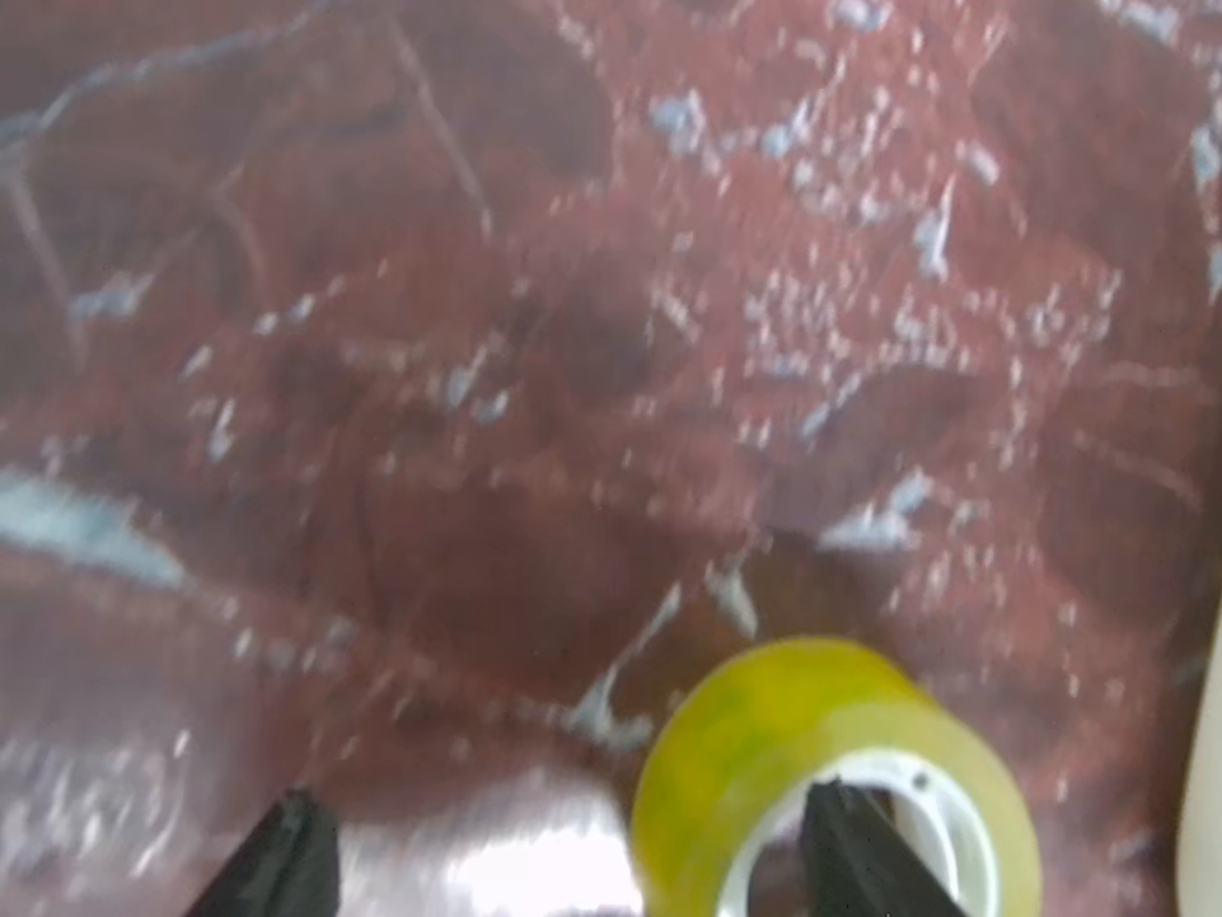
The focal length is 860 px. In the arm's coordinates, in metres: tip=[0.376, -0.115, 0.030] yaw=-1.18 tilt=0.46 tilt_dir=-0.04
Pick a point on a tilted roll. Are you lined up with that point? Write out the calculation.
Tilted roll: pixel (776, 714)
Where the gripper would land: (549, 759)
Error right in the image ~ 0.025 m
Error up in the image ~ 0.008 m
Image right, in the arm's axes = (cos(yaw), sin(yaw)) = (cos(-1.18), sin(-1.18)) = (0.381, -0.925)
Image up, in the arm's axes = (-sin(yaw), cos(yaw)) = (0.925, 0.381)
Move = error right * image right + error up * image up = 0.025 * (0.381, -0.925) + 0.008 * (0.925, 0.381) = (0.017, -0.020) m
New position = tip + move = (0.376, -0.115) + (0.017, -0.020) = (0.393, -0.135) m
Distance to move = sqrt(0.017**2 + (-0.020)**2) = 0.026 m
Lined up (within 0.02 m)? 0.026 >= 0.02, so no
